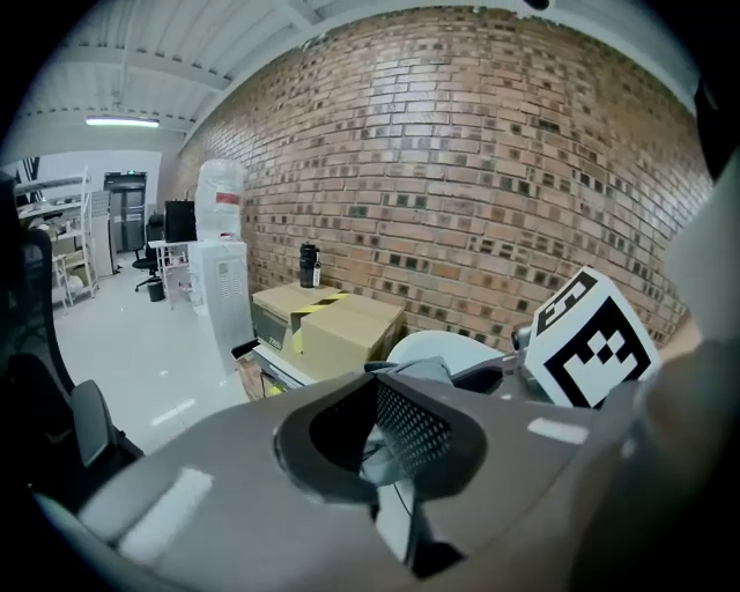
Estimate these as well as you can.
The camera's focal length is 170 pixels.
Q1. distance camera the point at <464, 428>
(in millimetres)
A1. Roughly 51 mm.

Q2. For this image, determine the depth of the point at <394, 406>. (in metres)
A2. I'd say 0.083 m.

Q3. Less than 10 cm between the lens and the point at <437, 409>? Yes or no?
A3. Yes.

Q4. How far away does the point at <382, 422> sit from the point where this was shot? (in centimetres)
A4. Estimated at 9.1 cm.

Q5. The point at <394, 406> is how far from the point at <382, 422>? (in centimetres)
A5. approx 2.1 cm

